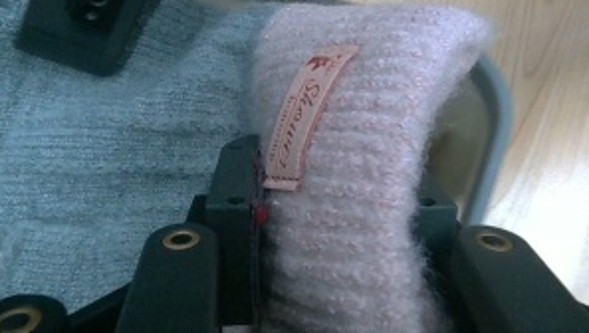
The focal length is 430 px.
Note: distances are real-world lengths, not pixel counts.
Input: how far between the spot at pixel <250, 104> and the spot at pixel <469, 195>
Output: 0.157 m.
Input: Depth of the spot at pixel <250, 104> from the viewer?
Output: 0.115 m.
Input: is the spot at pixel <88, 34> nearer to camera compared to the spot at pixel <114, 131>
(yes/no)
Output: Yes.
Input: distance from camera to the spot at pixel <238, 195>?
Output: 0.079 m.
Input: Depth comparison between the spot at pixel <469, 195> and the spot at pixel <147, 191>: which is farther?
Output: The spot at pixel <469, 195>.
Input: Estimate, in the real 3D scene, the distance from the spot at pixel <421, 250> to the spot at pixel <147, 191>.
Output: 0.073 m.
